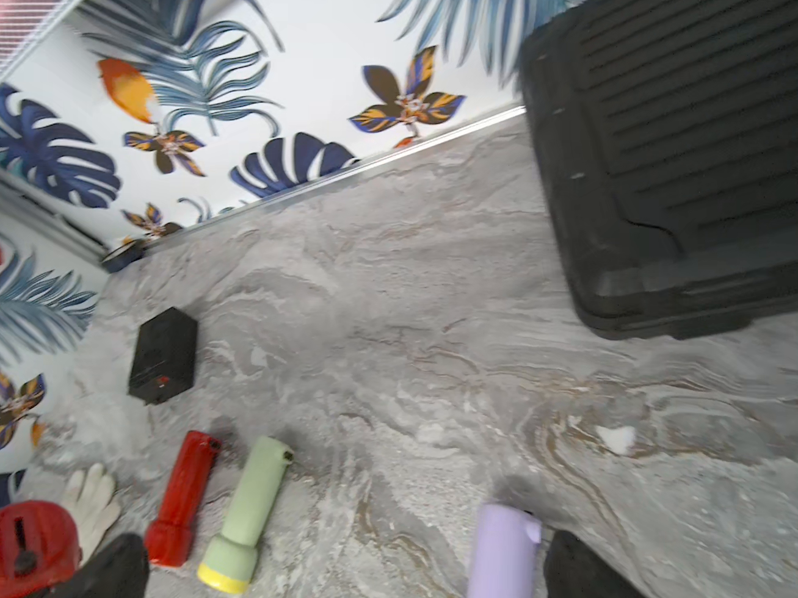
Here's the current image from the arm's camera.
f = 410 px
Question: Width across the black box @ (160, 372), please.
1) 7.9 cm 2) 4.6 cm
Answer: 1

Question: Which is closer: the red flashlight @ (168, 535), the black box @ (160, 372)?
1) the red flashlight 2) the black box
Answer: 1

Question: Estimate, in the real 3D scene, the distance from the glove @ (87, 500) to the red flashlight @ (168, 535).
1) 36.5 cm 2) 22.1 cm
Answer: 2

Question: Range to the glove?
1) 291.3 cm 2) 54.1 cm 3) 166.2 cm 4) 94.9 cm
Answer: 2

